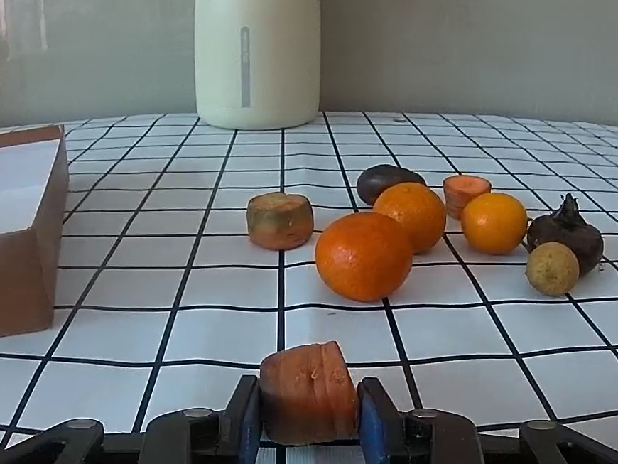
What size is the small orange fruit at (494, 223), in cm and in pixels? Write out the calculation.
Physical span ≈ 3.3 cm
Edges: (494, 192), (494, 254)
Apparent span = 254 − 192 = 62 px
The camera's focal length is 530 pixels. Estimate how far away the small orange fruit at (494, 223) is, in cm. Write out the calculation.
Depth = focal length × physical span ÷ apparent span = 530 × 3.3 ÷ 62 = 28.2 cm
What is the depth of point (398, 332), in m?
0.214
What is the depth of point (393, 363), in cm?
19.6
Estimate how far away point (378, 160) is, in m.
0.430
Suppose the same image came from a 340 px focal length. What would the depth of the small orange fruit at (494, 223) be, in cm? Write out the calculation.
Depth = focal length × physical span ÷ apparent span = 340 × 3.3 ÷ 62 = 18.1 cm
